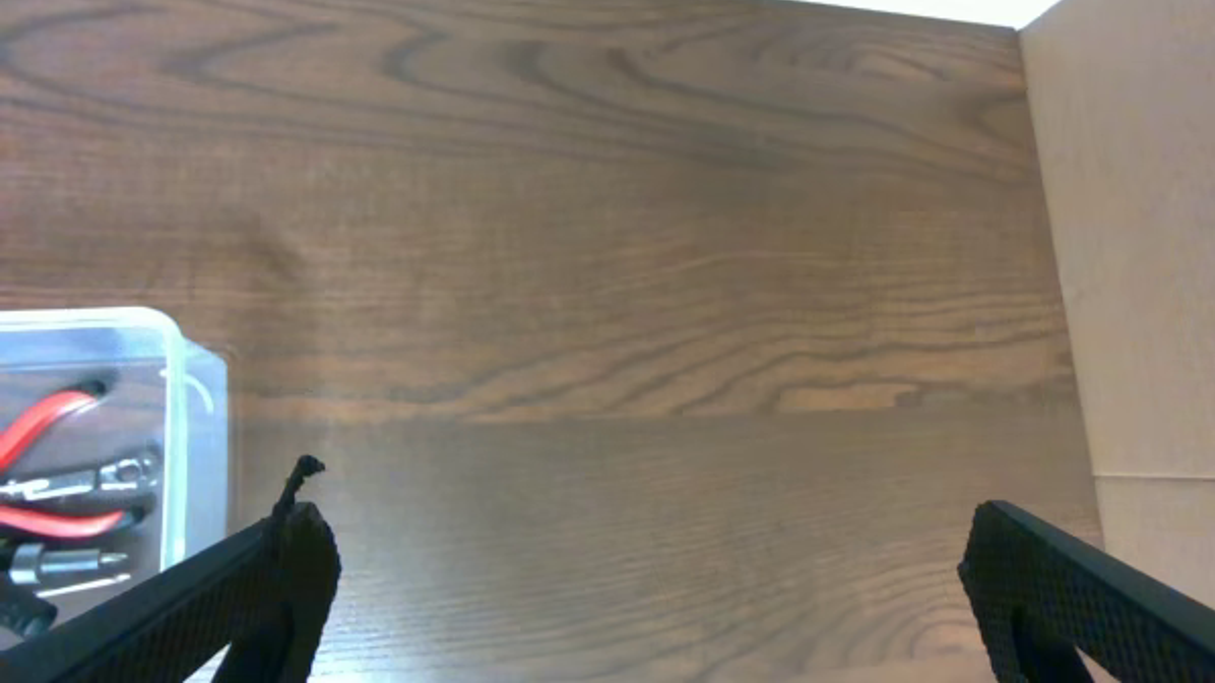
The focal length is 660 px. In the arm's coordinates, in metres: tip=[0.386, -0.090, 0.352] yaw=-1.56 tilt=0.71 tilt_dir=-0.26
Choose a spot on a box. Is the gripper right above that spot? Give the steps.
Box: at (118, 350)
Going straight down, the gripper lands at: (524, 498)
Error right in the image: about -0.239 m
Error up in the image: about 0.083 m
Image right, in the arm's axes = (cos(yaw), sin(yaw)) = (cos(-1.56), sin(-1.56)) = (0.011, -1.000)
Image up, in the arm's axes = (-sin(yaw), cos(yaw)) = (1.000, 0.011)
Move = error right * image right + error up * image up = -0.239 * (0.011, -1.000) + 0.083 * (1.000, 0.011) = (0.080, 0.240) m
New position = tip + move = (0.386, -0.090) + (0.080, 0.240) = (0.466, 0.150) m
Length of the move = sqrt(0.080^2 + 0.240^2) = 0.253 m
Lined up (within 0.02 m)? 0.253 >= 0.02, so no
